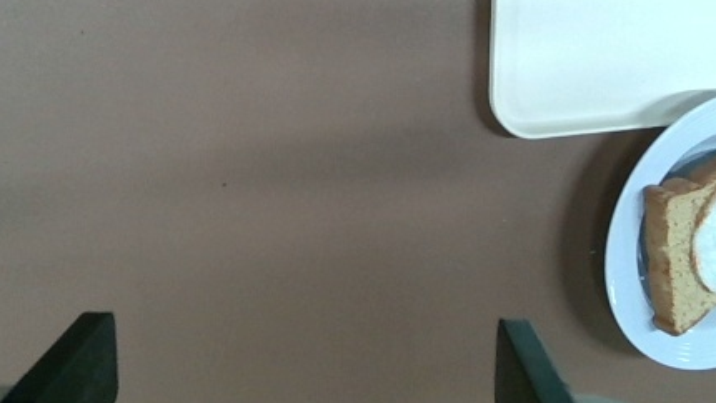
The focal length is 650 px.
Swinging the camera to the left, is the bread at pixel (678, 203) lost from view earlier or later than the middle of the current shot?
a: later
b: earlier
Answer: b
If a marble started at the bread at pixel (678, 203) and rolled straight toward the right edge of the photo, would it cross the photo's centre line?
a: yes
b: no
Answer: b
